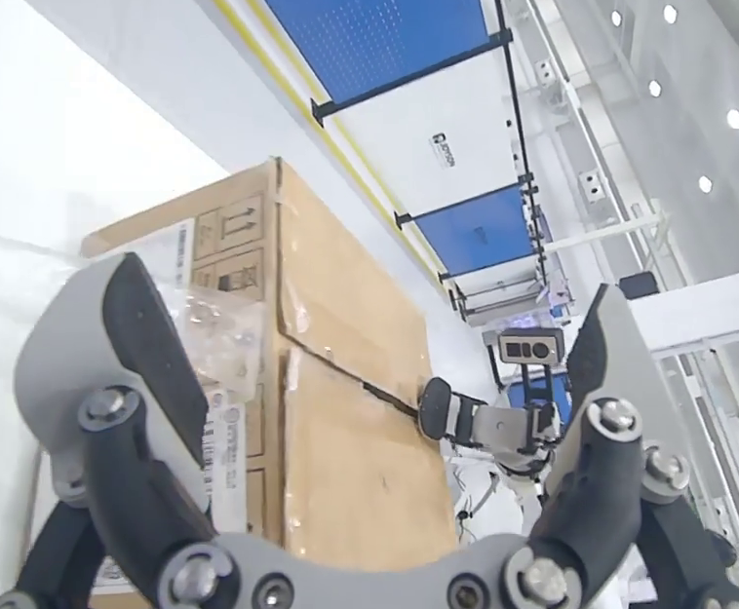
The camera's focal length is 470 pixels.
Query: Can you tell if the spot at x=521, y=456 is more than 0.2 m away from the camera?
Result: yes
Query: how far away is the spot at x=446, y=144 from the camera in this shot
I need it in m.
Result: About 3.127 m from the camera.
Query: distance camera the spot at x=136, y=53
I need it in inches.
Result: Somewhere near 52.7 in.
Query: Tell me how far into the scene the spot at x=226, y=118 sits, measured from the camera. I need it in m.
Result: It's 1.768 m away.
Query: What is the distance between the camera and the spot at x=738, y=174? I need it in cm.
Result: Around 750.2 cm.
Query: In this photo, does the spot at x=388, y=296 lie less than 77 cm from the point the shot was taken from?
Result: yes
